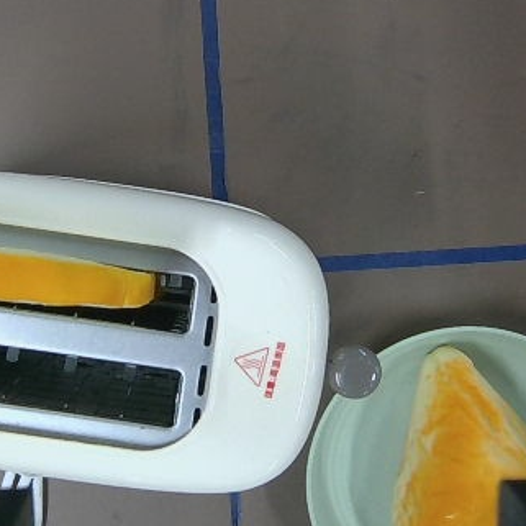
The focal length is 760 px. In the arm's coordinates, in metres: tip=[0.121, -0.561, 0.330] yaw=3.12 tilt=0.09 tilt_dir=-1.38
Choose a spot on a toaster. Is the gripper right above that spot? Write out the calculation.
Toaster: pixel (185, 392)
Going straight down, the gripper lands at: (241, 348)
Error right in the picture ≈ -0.024 m
Error up in the picture ≈ -0.020 m
Picture right, in the arm's axes = (cos(yaw), sin(yaw)) = (cos(3.12), sin(3.12)) = (-1.000, 0.022)
Picture up, in the arm's axes = (-sin(yaw), cos(yaw)) = (-0.022, -1.000)
Move = error right × picture right + error up × picture up = -0.024 × (-1.000, 0.022) + (-0.020) × (-0.022, -1.000) = (0.024, 0.019) m
Goal = tip + move = (0.121, -0.561) + (0.024, 0.019) = (0.145, -0.542) m
Distance to move = √(0.024² + 0.019²) = 0.031 m
Lined up (within 0.02 m)? 0.031 ≥ 0.02, so no
